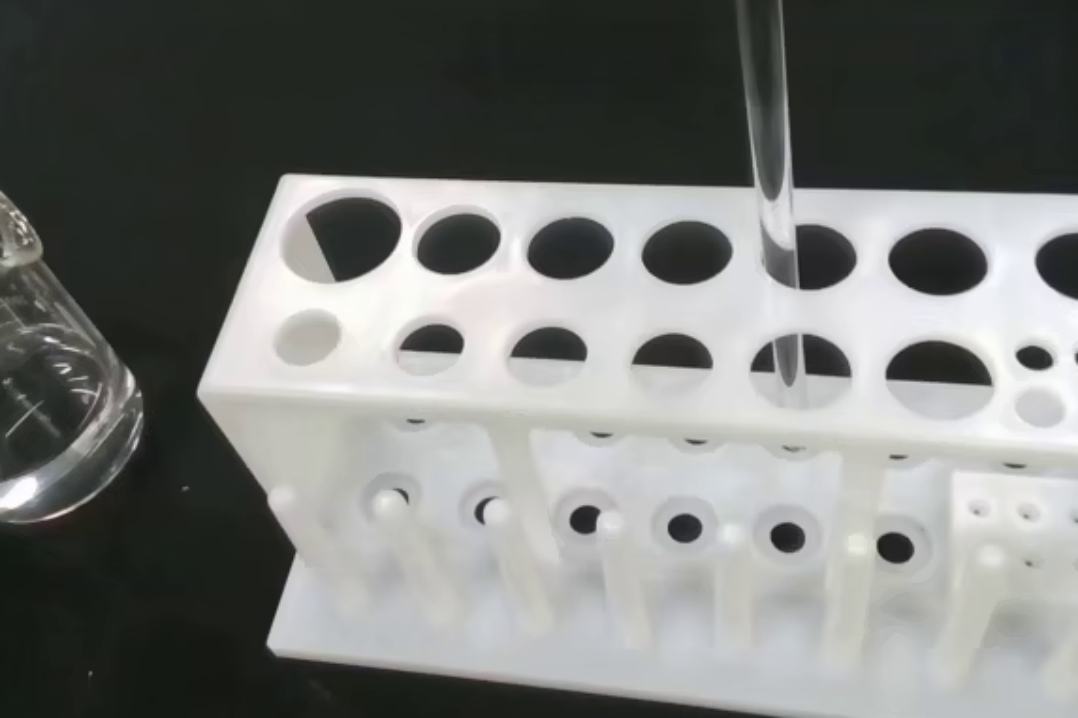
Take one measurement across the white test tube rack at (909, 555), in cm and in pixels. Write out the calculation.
Physical span ≈ 13.1 cm
Edge pixels: (670, 699), (686, 188)
Span in pixels = √((686 - 670)² + (699 - 188)²) = 511 px
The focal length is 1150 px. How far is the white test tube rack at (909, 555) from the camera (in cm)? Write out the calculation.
Distance = focal length · physical span / span in pixels = 1150 · 13.1 / 511 = 29.5 cm
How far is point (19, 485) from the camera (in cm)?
34.7
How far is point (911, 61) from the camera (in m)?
0.424
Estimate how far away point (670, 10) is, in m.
0.458
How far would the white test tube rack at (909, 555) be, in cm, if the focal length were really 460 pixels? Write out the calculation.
Distance = focal length · physical span / span in pixels = 460 · 13.1 / 511 = 11.8 cm
